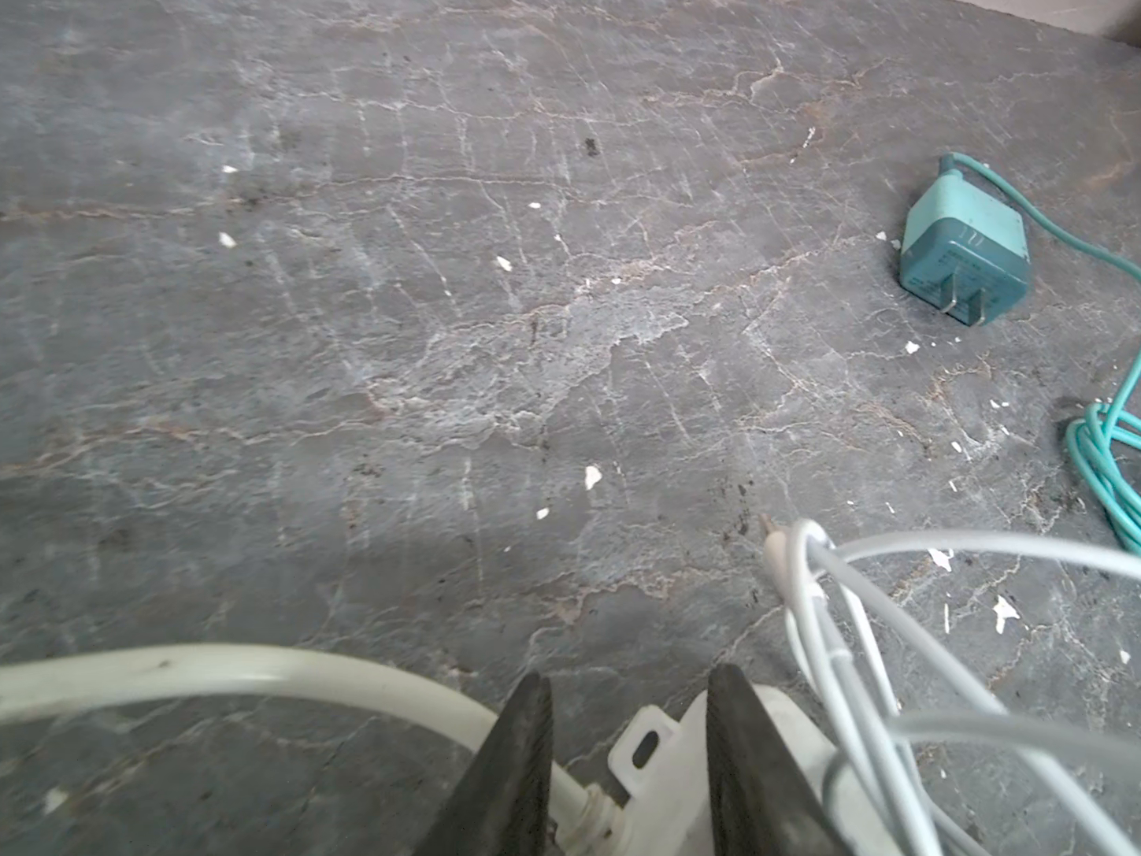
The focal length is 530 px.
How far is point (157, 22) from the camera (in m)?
0.166
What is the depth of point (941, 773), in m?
0.135
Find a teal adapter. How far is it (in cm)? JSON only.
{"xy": [965, 262], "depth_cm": 19.7}
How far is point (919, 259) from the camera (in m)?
0.206
